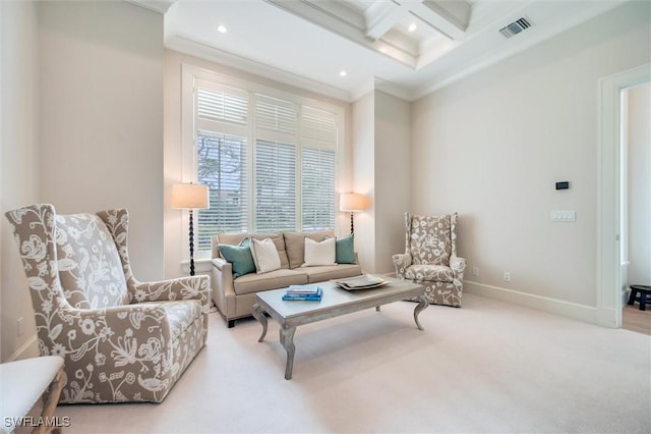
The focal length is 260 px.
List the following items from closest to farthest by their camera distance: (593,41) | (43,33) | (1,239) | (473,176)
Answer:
(1,239) → (43,33) → (593,41) → (473,176)

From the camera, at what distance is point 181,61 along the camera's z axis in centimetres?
319

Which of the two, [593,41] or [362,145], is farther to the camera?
[362,145]

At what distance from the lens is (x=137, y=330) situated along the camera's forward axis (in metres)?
1.47

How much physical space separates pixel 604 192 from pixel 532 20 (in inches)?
79.1

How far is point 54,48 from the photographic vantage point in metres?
2.13

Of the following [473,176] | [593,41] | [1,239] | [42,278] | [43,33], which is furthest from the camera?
[473,176]

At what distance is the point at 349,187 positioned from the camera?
15.3 ft

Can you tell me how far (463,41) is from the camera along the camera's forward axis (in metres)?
3.21

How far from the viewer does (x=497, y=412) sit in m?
1.45

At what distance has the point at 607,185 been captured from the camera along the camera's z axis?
257 cm

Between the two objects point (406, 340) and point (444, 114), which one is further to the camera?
point (444, 114)

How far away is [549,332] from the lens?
2455 millimetres

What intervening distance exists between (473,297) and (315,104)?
379 cm

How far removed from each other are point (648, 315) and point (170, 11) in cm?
610

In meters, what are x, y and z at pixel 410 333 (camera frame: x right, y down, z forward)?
(0.81, 1.11, 2.44)

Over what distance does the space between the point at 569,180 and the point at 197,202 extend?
4.14 m

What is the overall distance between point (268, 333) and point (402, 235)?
287 cm

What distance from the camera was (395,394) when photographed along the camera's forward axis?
62.9 inches

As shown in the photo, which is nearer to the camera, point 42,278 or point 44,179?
point 42,278

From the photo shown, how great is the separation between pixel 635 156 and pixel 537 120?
1.62 m

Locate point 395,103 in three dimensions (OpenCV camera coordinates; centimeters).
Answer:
(120, -195, 439)

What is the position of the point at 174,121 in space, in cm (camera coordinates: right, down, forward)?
(-186, -117, 314)
